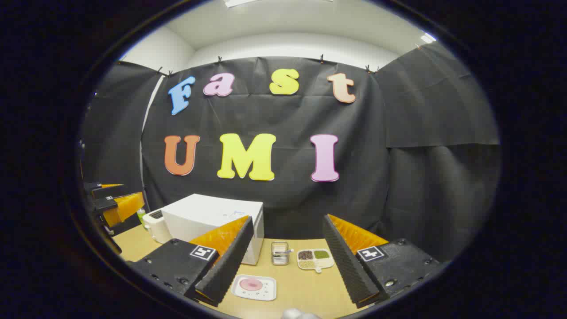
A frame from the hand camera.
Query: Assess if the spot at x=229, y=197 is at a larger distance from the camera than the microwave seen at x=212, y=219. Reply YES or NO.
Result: YES.
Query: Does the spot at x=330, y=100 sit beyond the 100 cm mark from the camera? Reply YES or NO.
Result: NO.
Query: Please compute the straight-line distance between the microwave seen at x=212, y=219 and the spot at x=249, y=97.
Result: 81.6 cm.
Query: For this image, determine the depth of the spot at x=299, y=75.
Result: 81.9 cm.
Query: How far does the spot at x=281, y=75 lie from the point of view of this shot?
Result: 82.3 cm.
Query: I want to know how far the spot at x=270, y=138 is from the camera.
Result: 81.5 cm.
